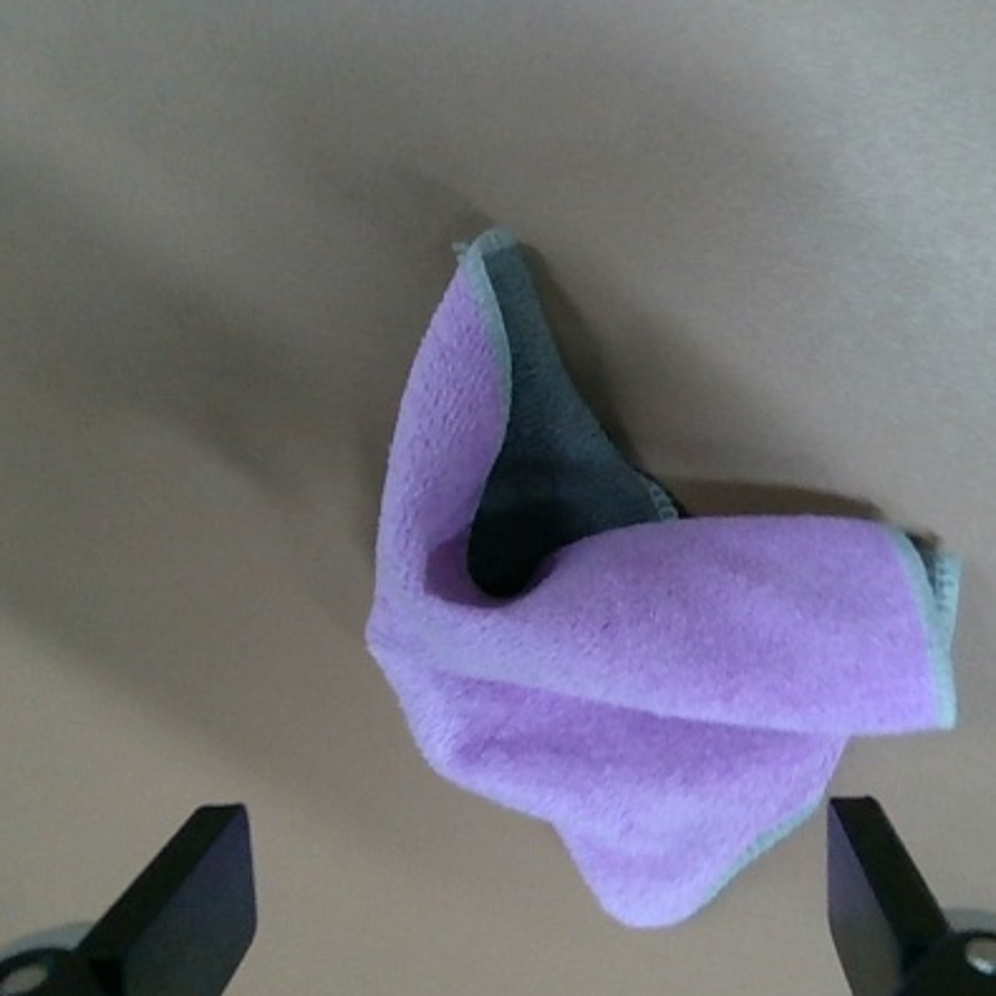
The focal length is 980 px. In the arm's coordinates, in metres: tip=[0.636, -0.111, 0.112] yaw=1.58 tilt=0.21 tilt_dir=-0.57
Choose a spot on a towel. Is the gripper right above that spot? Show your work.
Towel: at (649, 679)
Where the gripper would land: (583, 665)
Gap right in the image ~ 0.014 m
Gap up in the image ~ -0.006 m
Image right, in the arm's axes = (cos(yaw), sin(yaw)) = (cos(1.58), sin(1.58)) = (-0.009, 1.000)
Image up, in the arm's axes = (-sin(yaw), cos(yaw)) = (-1.000, -0.009)
Move = gap right * image right + gap up * image up = 0.014 * (-0.009, 1.000) + (-0.006) * (-1.000, -0.009) = (0.006, 0.014) m
Goal = tip + move = (0.636, -0.111) + (0.006, 0.014) = (0.642, -0.097) m
Length of the move = sqrt(0.006**2 + 0.014**2) = 0.015 m
Lined up (within 0.02 m)? 0.015 < 0.02, so yes
